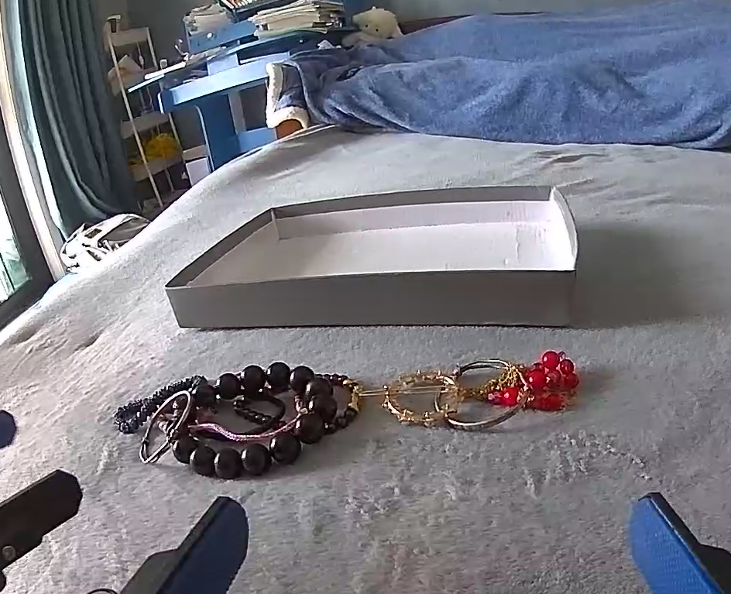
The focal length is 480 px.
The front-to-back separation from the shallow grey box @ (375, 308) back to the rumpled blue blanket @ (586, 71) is 603 mm.
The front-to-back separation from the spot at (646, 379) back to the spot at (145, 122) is 1865 mm.
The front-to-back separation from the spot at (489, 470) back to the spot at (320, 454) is 29 mm.
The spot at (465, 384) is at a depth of 240 mm.
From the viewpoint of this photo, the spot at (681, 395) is 195 mm away.
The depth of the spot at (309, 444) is 216 mm.
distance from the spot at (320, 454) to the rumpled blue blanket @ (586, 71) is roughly 1035 mm
